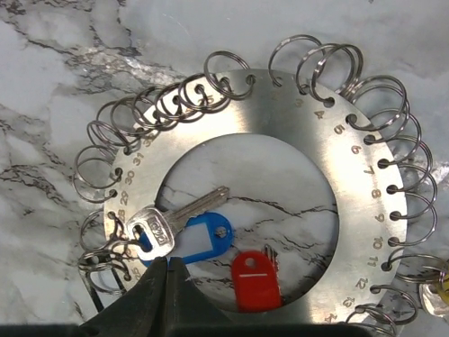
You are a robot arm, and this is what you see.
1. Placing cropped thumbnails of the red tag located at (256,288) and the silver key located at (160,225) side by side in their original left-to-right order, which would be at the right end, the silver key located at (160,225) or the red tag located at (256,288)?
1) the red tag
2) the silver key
1)
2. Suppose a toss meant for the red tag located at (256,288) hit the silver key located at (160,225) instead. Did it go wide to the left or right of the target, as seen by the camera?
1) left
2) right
1)
